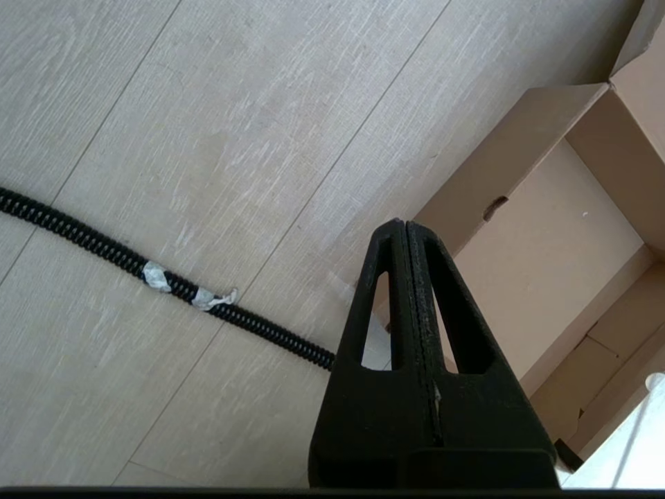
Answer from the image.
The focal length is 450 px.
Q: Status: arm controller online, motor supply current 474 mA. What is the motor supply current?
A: 474 mA
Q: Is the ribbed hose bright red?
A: No, it's black.
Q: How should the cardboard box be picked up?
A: Grip one of its side walls gently so the cardboard doesn't bend or tear.
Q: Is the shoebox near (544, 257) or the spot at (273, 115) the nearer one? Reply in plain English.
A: I'd say the spot at (273, 115).
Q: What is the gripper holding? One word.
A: Nothing
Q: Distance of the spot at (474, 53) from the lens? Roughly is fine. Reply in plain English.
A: 38 cm from the camera.
